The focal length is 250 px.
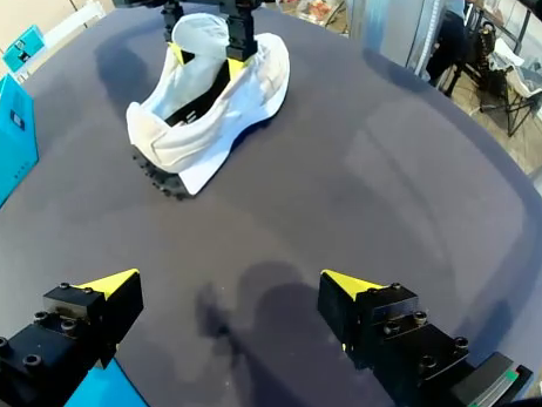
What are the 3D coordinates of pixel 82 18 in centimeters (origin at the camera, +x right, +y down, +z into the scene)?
(-116.0, -118.2, 89.5)

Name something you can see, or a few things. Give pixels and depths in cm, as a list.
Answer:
- shoe (211, 117): 23.8 cm

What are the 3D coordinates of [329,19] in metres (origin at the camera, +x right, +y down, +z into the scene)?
(0.564, -1.519, 1.639)

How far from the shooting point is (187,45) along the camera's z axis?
0.748ft

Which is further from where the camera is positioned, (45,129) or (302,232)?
(45,129)

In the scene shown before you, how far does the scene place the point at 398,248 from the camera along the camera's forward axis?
0.256 meters

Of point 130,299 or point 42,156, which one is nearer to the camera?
point 130,299

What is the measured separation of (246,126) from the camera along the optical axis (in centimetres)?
30.7

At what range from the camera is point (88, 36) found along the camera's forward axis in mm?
555

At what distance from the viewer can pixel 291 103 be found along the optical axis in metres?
0.341

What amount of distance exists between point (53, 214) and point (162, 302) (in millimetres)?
252

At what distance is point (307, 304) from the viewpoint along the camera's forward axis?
240 mm

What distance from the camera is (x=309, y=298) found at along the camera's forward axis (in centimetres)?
24.2

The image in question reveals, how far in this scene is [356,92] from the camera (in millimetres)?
346

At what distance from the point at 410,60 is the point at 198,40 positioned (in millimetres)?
746

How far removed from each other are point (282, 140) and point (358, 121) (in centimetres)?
11.6

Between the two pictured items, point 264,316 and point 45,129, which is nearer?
point 264,316

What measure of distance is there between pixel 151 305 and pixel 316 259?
188 millimetres
